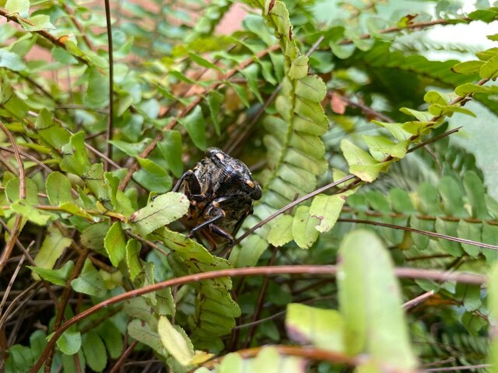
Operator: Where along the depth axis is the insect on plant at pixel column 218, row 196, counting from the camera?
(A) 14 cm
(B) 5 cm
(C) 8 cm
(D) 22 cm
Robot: D
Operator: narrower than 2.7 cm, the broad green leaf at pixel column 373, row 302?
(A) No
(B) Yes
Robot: B
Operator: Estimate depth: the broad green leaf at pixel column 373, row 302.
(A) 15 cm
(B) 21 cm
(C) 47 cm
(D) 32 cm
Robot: A
